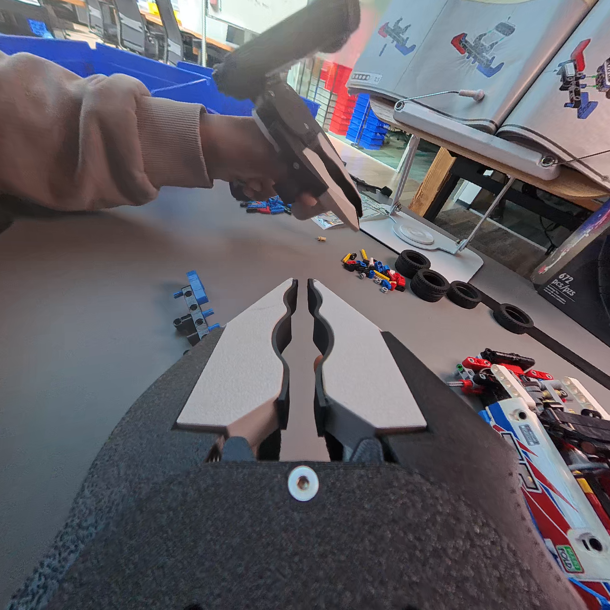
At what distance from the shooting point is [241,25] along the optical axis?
7.418 ft

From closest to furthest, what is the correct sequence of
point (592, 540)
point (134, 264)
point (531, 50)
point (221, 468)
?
point (221, 468) → point (592, 540) → point (134, 264) → point (531, 50)

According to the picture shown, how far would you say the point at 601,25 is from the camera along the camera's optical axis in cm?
24.1

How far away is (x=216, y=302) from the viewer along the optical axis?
0.237m

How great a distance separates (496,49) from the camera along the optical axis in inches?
11.45

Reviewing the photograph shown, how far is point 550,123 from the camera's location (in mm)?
257

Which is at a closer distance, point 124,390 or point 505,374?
point 124,390

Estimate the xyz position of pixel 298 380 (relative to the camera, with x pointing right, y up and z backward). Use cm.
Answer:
(-0.5, -6.0, -20.1)

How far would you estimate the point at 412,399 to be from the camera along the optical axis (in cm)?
7.0

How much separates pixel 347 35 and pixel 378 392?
0.255 metres

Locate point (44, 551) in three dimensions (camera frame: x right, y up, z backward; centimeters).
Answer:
(-11.4, -10.8, -11.2)

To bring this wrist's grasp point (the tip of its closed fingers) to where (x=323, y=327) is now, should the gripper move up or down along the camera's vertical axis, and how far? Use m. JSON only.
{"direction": "down", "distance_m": 0.023}

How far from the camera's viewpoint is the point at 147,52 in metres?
3.264

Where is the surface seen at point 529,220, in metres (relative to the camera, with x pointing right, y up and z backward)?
(2.928, 1.110, -3.343)

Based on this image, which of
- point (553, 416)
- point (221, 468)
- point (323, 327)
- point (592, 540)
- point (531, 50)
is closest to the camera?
point (221, 468)

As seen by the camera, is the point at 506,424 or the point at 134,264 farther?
the point at 134,264

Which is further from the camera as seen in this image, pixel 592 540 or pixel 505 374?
pixel 505 374

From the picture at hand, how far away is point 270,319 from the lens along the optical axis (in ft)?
0.331

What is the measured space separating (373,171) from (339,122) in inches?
76.51

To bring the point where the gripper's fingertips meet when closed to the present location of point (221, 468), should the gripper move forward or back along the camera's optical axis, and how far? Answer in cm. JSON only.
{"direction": "back", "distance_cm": 10.1}

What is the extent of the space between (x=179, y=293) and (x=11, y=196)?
0.742ft

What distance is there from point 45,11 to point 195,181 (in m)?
2.603

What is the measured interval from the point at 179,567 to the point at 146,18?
5346mm

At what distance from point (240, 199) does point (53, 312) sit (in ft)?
0.863

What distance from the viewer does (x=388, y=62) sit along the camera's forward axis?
358 millimetres

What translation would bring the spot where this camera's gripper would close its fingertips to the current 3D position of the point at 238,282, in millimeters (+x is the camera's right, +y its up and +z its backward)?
(-69, 9, -112)

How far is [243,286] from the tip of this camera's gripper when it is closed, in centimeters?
12.7
